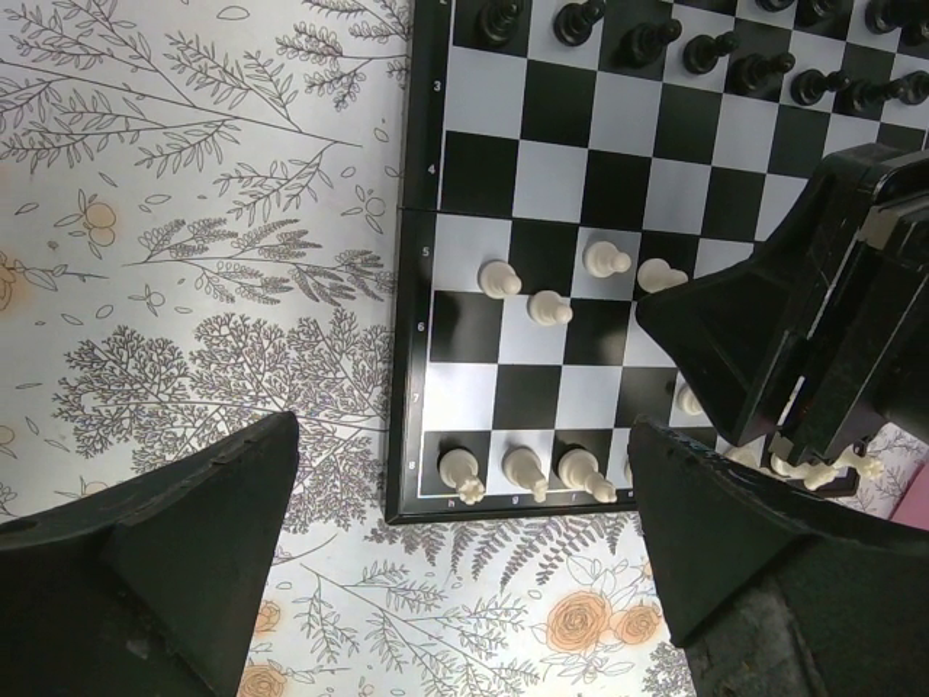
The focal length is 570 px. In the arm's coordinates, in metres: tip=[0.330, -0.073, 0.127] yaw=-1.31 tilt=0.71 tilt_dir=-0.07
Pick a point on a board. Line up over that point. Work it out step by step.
Board: at (418, 291)
Where the gripper would land: (398, 353)
Offset right in the image ≈ 0.008 m
Offset up in the image ≈ 0.027 m
Image right, in the arm's axes = (cos(yaw), sin(yaw)) = (cos(-1.31), sin(-1.31)) = (0.258, -0.966)
Image up, in the arm's axes = (-sin(yaw), cos(yaw)) = (0.966, 0.258)
Move = offset right × image right + offset up × image up = 0.008 × (0.258, -0.966) + 0.027 × (0.966, 0.258) = (0.028, -0.001) m
Target = tip + move = (0.330, -0.073) + (0.028, -0.001) = (0.358, -0.074) m
Length of the move = √(0.028² + (-0.001)²) = 0.028 m
Lined up before moving (within 0.02 m)? 0.028 ≥ 0.02, so no
